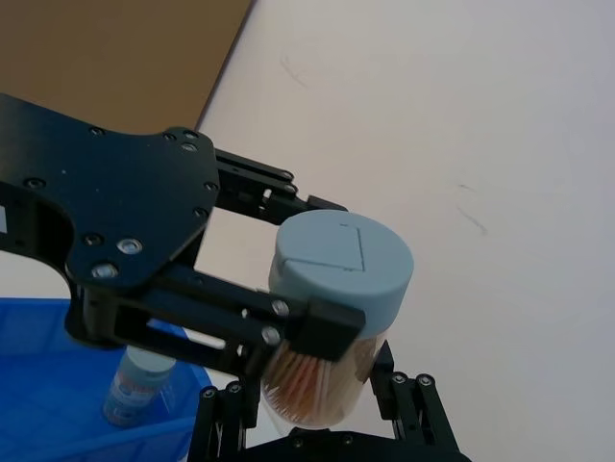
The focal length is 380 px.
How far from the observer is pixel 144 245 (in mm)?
117

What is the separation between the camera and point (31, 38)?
55.9cm

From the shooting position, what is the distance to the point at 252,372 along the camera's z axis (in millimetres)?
118

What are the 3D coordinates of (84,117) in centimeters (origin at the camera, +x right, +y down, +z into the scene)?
(-39.3, -20.2, 66.8)

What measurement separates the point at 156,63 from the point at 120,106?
101mm

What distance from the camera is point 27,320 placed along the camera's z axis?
1.243 feet

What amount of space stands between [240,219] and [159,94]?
29.8 cm

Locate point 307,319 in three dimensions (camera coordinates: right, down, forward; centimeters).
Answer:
(0.1, 2.6, 11.2)

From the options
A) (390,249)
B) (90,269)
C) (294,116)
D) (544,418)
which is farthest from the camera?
(294,116)

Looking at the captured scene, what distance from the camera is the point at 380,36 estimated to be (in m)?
0.486

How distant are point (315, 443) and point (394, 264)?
0.063 metres

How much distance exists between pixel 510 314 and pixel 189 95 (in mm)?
664

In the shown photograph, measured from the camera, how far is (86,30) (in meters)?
0.586

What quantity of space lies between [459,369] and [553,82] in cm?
27.3

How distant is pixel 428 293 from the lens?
15.00 inches

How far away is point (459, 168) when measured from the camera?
38.2cm

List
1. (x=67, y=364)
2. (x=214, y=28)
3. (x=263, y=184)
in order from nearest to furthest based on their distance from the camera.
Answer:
(x=263, y=184)
(x=67, y=364)
(x=214, y=28)

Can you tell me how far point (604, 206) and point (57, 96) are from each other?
75.5cm

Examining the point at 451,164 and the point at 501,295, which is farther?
the point at 451,164

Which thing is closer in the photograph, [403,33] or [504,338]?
[504,338]

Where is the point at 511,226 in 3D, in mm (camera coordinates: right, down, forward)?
(186, -4, 338)

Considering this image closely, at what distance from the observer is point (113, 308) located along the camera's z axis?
0.359 ft

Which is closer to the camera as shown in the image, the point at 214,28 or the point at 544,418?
the point at 544,418
